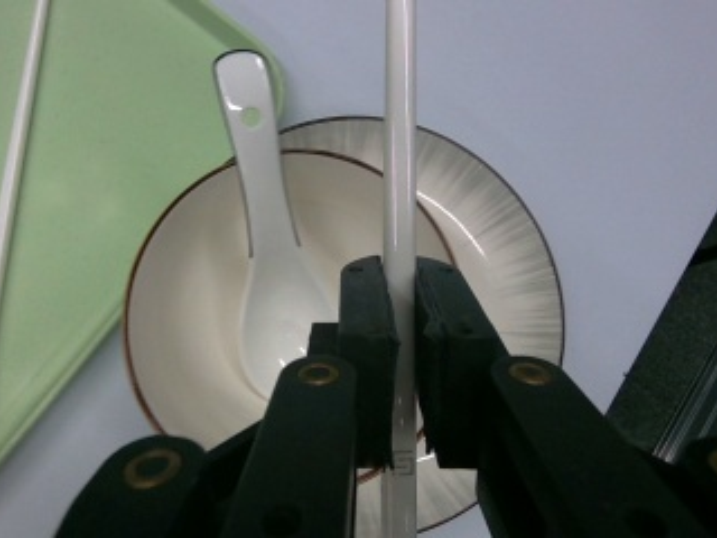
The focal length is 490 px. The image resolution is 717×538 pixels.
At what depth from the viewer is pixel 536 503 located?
5.6 cm

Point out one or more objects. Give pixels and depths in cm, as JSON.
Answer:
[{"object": "white soup spoon", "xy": [261, 223], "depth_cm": 17.3}]

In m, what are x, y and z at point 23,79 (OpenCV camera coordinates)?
(-0.154, -0.087, 0.221)

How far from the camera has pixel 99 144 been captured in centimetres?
22.4

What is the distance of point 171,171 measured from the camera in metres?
0.228

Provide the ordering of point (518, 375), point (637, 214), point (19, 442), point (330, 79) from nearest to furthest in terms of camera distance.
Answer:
1. point (518, 375)
2. point (19, 442)
3. point (330, 79)
4. point (637, 214)

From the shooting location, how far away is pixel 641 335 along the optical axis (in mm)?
268

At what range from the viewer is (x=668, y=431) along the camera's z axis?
1.022m

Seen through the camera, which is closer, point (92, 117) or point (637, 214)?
point (92, 117)

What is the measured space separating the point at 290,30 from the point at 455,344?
0.753 feet

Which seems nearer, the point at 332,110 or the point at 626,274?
the point at 332,110

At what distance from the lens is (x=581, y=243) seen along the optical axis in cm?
26.7

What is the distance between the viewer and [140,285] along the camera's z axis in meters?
0.157

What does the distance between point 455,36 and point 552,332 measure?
0.168 m

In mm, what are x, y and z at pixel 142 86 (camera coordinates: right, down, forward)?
(-104, -88, 232)

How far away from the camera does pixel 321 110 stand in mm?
249

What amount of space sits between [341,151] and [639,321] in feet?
0.617

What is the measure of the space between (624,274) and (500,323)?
0.281 feet
